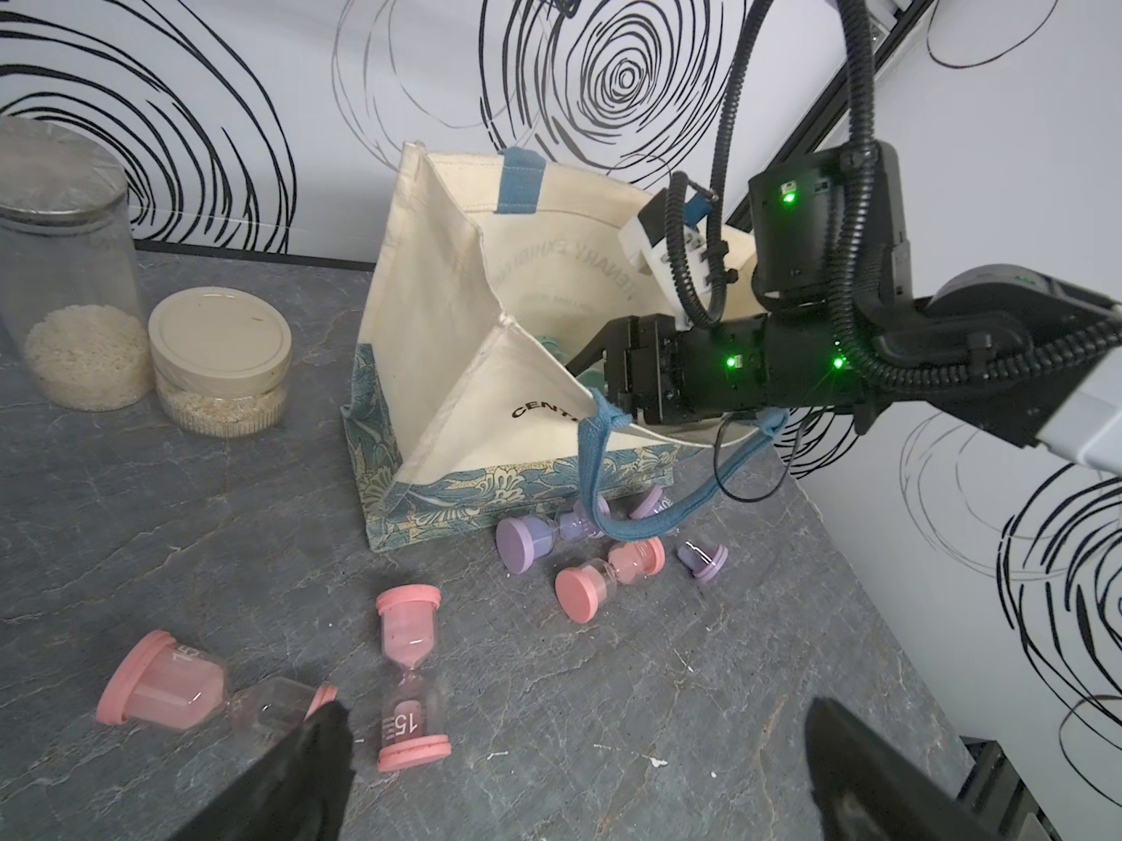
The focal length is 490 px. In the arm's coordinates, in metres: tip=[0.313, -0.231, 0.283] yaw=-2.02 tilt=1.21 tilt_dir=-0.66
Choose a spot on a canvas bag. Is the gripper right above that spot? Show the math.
Canvas bag: at (505, 267)
Spot straight below the gripper: (349, 819)
Offset right in the picture ≈ 0.003 m
Offset up in the picture ≈ 0.314 m
Picture right, in the arm's axes = (cos(yaw), sin(yaw)) = (cos(-2.02), sin(-2.02)) = (-0.434, -0.901)
Picture up, in the arm's axes = (-sin(yaw), cos(yaw)) = (0.901, -0.434)
Move = offset right × picture right + offset up × picture up = 0.003 × (-0.434, -0.901) + 0.314 × (0.901, -0.434) = (0.282, -0.139) m
Goal = tip + move = (0.313, -0.231) + (0.282, -0.139) = (0.595, -0.370) m
Length of the move = √(0.282² + (-0.139)²) = 0.314 m
Lined up (within 0.02 m)? 0.314 ≥ 0.02, so no
